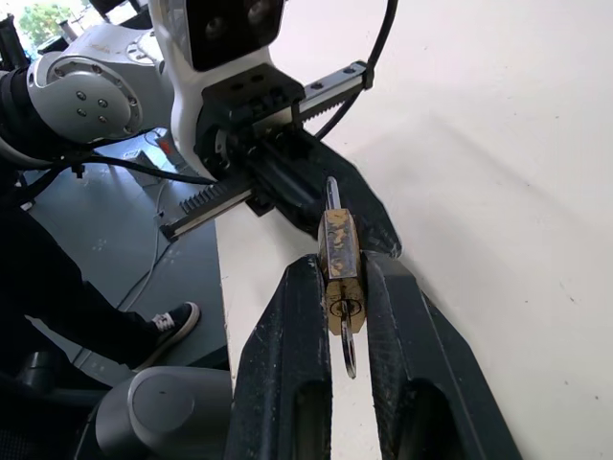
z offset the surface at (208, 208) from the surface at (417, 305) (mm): 93
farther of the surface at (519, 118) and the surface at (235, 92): surface at (519, 118)
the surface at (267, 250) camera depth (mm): 259
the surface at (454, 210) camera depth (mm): 224
